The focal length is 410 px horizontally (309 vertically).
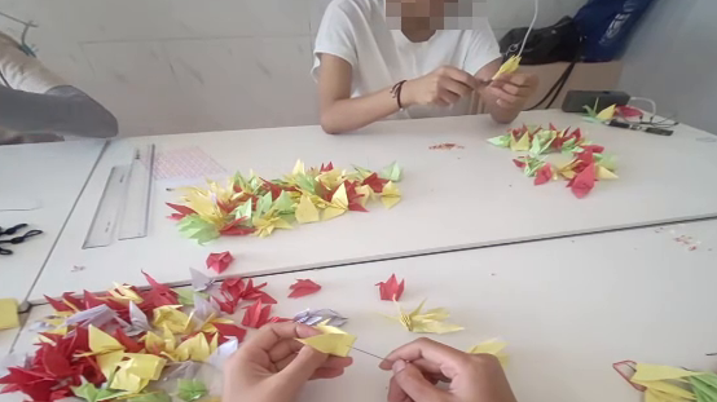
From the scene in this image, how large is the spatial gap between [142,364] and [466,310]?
313mm

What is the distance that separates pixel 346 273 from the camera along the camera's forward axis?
0.472m

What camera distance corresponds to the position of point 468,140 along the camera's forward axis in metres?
0.918

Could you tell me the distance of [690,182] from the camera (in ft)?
2.320

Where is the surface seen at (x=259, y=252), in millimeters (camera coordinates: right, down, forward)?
(-123, 85, 505)

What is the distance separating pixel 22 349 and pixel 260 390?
0.283 metres

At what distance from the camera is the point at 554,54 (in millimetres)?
1891

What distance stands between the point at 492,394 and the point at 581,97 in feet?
3.525

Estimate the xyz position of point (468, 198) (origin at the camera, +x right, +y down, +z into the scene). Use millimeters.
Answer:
(169, 0, 662)

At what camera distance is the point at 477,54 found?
102.5 centimetres

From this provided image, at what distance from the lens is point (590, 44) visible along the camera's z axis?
6.125 feet

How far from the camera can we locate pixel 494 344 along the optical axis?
0.343 metres

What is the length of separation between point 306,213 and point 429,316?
27.6 cm

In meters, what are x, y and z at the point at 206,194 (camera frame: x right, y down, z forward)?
(-0.218, -0.007, 0.616)

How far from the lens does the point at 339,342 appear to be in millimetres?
292

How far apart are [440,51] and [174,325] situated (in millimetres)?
923

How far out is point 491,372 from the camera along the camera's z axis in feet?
0.845

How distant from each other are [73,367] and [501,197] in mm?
612
